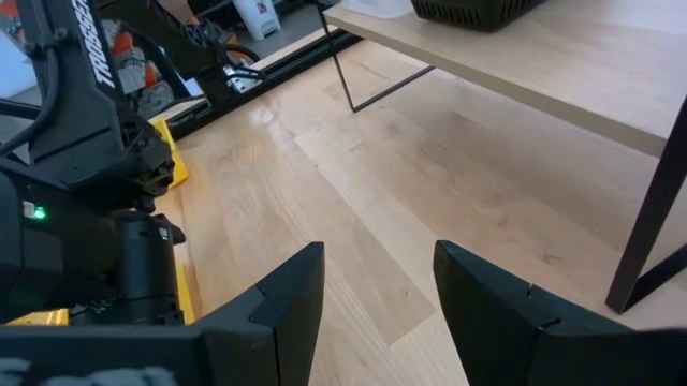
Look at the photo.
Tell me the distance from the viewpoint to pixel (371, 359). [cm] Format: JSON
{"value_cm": 26.1}
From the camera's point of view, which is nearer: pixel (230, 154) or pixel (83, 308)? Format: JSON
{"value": "pixel (83, 308)"}
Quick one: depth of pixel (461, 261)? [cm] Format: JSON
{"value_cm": 8.8}
